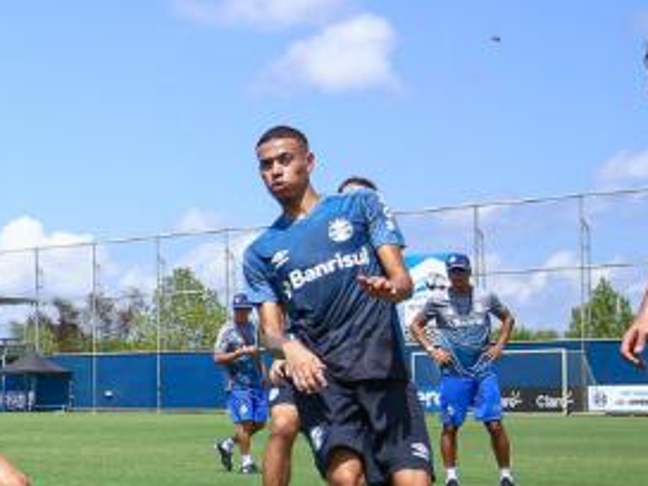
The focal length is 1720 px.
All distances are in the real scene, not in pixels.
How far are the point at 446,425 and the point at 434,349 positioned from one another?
1026 mm

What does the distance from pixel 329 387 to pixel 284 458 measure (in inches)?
159

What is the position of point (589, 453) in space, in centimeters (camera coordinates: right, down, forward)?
(374, 297, 2501)

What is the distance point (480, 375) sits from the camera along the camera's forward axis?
57.0 feet

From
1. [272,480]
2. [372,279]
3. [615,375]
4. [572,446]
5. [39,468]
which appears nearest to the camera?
[372,279]

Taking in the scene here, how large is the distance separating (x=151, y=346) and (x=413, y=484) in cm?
5237

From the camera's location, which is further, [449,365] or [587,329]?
[587,329]

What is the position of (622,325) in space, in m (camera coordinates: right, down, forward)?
(8.51, 2.32, 50.37)

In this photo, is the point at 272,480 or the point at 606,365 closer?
the point at 272,480

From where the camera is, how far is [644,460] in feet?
76.0

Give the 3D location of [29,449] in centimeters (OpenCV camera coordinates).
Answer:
(-466, 327, 2728)

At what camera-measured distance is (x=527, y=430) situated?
114ft

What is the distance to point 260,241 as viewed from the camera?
798 cm

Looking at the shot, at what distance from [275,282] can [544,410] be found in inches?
1517

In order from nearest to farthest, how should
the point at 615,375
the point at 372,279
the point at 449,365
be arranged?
the point at 372,279
the point at 449,365
the point at 615,375

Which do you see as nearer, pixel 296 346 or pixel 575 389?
pixel 296 346

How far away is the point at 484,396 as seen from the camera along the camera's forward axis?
17.2 m

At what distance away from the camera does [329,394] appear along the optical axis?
7585mm

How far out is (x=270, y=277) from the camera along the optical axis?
25.9 ft

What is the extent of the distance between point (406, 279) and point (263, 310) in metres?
0.77

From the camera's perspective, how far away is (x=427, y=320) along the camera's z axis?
17.4 meters

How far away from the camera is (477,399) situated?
17268mm

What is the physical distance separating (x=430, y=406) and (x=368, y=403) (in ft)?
123
